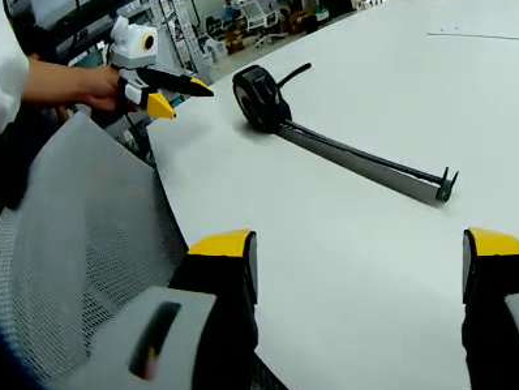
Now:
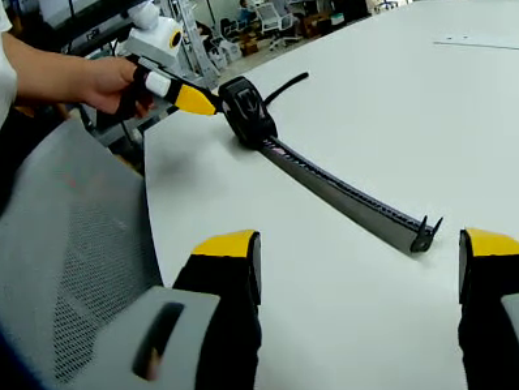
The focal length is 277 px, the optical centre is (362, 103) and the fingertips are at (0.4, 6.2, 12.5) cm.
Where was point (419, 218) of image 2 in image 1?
[439, 174]
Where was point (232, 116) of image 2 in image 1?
[248, 102]
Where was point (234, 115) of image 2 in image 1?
[250, 101]
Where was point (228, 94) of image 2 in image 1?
[245, 81]
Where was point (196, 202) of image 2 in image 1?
[218, 185]
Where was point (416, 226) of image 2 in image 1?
[436, 182]
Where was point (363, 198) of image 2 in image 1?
[389, 166]
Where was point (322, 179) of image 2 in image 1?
[346, 153]
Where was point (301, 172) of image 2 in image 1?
[324, 149]
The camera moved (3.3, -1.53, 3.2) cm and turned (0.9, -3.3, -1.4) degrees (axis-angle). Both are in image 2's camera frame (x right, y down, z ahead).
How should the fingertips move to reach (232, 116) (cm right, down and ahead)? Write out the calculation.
In image 1: (248, 102)
Lens distortion: too large to triangulate
Depth by eye ≈ 32.9 cm
Right of the camera ≈ -16.7 cm
Down from the camera ≈ 1.7 cm
From the fingertips = (right, down, depth) - fingertips = (-16.7, 1.7, 32.9) - (0.4, 6.2, 12.5) = (-17.1, -4.5, 20.4) cm
Between the fingers? no
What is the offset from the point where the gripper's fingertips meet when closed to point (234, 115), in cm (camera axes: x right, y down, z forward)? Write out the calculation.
In image 1: (250, 101)
Lens distortion: too large to triangulate
Depth by eye ≈ 32.1 cm
Right of the camera ≈ -16.1 cm
Down from the camera ≈ 1.5 cm
From the fingertips = (right, down, depth) - fingertips = (-16.1, 1.5, 32.1) - (0.4, 6.2, 12.5) = (-16.5, -4.7, 19.6) cm
Between the fingers? no
